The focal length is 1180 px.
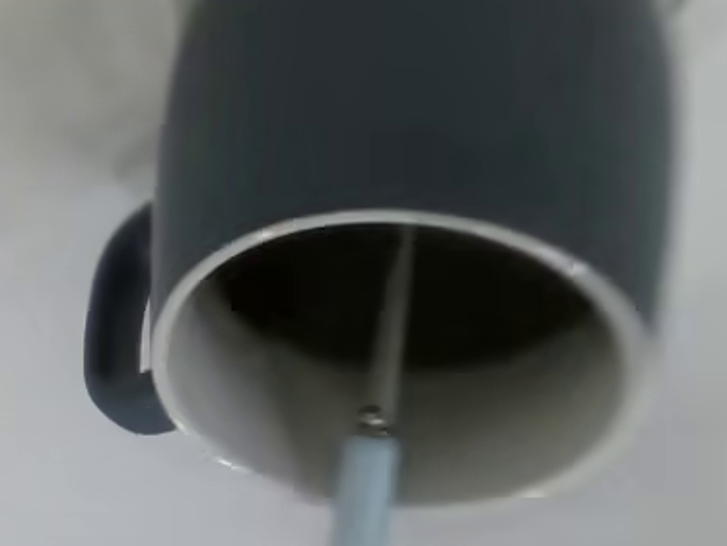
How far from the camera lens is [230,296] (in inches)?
9.31

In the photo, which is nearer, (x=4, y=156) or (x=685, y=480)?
(x=4, y=156)

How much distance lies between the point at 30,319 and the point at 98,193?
0.207 ft

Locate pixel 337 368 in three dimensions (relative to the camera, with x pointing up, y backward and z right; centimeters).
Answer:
(-2.0, -24.7, -0.5)

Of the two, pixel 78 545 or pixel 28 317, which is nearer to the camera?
pixel 28 317

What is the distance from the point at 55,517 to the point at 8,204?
0.166 m

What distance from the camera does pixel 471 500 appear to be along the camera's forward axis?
9.12 inches

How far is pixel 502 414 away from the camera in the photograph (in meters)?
0.235

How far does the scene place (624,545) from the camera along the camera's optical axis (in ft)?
1.324

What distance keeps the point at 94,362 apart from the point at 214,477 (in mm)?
142

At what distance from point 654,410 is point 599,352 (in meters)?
0.139

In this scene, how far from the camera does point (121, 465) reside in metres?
0.399

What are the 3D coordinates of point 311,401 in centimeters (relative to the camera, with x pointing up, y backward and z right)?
(-2.7, -24.4, -1.1)

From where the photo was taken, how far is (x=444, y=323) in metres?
0.244

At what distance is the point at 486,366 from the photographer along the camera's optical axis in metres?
0.240

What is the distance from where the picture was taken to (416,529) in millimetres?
410

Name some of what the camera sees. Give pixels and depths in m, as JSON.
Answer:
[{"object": "cup", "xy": [418, 168], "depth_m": 0.179}]

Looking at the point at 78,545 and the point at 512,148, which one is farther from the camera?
the point at 78,545
